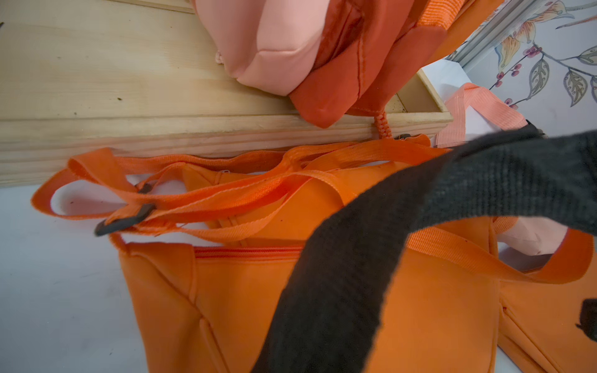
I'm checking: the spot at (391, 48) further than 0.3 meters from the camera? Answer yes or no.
no
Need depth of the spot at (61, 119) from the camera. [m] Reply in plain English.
The spot at (61, 119) has a depth from the camera of 0.179 meters.
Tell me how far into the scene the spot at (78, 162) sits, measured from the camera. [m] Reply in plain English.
From where the picture was taken, the spot at (78, 162) is about 0.130 meters away.
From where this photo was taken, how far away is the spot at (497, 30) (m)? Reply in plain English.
The spot at (497, 30) appears at a camera distance of 0.505 meters.
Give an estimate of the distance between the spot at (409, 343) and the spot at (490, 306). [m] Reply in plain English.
Between the spot at (409, 343) and the spot at (490, 306), the distance is 0.086 meters.
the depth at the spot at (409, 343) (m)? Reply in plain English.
From the look of it, the spot at (409, 343) is 0.157 meters from the camera.
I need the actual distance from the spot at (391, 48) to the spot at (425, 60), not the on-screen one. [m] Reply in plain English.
Measured in 3D, the distance from the spot at (391, 48) to the spot at (425, 60) is 0.031 meters.
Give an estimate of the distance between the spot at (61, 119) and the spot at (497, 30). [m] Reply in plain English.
The Euclidean distance from the spot at (61, 119) to the spot at (497, 30) measures 0.817 meters.
